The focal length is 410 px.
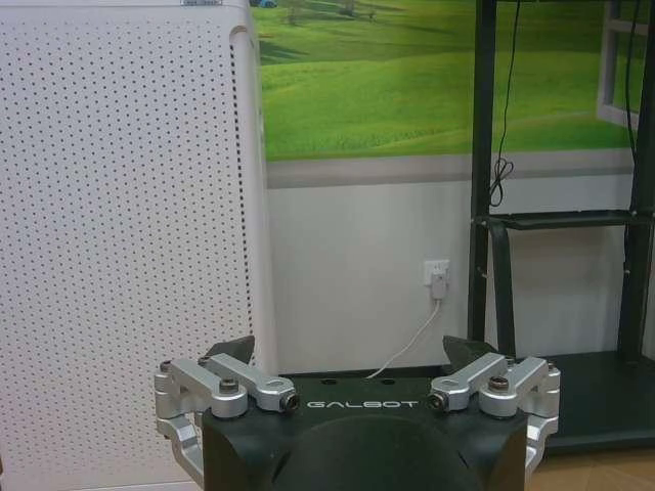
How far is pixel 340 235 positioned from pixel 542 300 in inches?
29.08

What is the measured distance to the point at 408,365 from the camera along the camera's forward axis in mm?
1398

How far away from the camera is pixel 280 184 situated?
1263 millimetres

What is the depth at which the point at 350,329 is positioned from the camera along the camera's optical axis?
1365 millimetres

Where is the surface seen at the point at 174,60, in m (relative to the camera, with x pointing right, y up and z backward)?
(-0.270, 0.335, -0.699)

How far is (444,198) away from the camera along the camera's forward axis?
129.8cm

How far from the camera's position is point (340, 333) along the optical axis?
1367 mm

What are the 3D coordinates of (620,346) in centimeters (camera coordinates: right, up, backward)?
(96.5, -31.2, -131.9)

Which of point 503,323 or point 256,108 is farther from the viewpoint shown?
point 503,323

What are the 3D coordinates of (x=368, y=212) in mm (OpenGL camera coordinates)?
(128, 128, -1293)

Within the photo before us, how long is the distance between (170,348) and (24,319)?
0.908 ft

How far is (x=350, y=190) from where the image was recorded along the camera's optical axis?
1277 millimetres

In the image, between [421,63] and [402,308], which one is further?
[402,308]

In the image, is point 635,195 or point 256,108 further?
point 635,195

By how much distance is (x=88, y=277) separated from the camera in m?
0.754

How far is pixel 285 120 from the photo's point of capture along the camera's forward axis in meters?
1.227

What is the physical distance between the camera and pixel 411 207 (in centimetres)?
129.7

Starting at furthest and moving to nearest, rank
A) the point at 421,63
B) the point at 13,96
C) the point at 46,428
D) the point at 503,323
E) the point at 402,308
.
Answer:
the point at 402,308 → the point at 421,63 → the point at 503,323 → the point at 46,428 → the point at 13,96

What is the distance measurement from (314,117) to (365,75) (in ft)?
0.653

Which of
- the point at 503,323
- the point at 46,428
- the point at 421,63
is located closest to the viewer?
the point at 46,428

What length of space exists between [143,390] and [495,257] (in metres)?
0.896

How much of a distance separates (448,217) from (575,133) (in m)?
0.483

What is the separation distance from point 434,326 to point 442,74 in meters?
0.817
